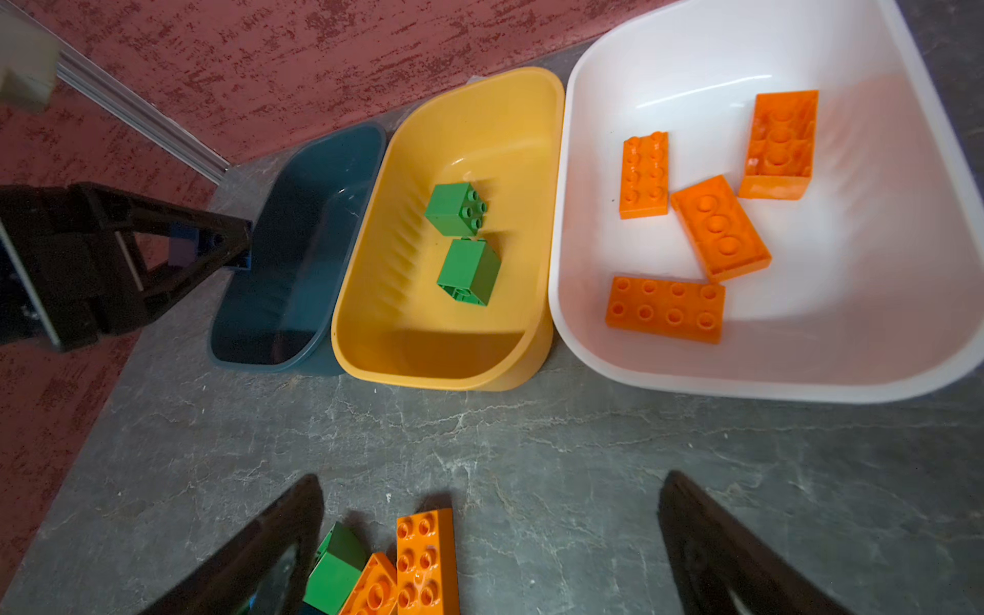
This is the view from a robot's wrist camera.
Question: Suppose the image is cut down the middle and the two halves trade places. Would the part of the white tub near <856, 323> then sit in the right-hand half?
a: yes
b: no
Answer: b

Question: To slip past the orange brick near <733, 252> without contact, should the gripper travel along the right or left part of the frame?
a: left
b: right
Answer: a

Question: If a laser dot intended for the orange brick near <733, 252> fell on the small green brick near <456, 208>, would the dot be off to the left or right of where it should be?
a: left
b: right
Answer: a

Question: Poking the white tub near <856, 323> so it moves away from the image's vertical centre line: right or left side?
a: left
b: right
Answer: a

